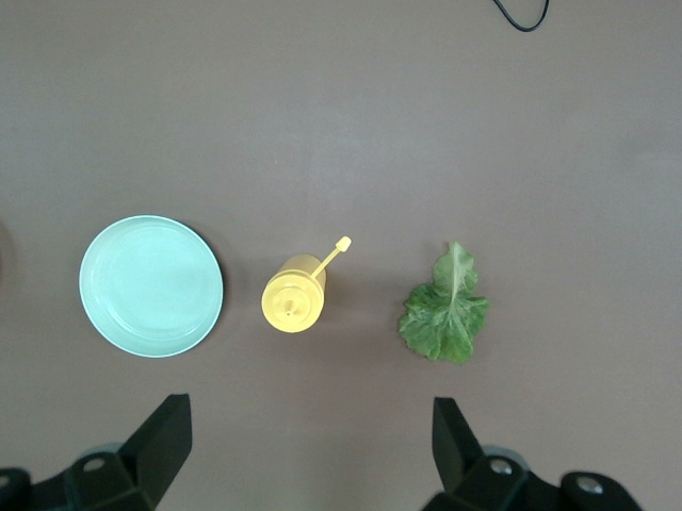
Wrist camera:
**In the camera's image, would moving the leaf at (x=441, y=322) straight to the left head it toward the yellow squeeze bottle at (x=292, y=302)?**
Yes

**With the camera turned upside down around its lens axis, which side of the leaf would the yellow squeeze bottle at (x=292, y=302) be on, right or left?**
Right

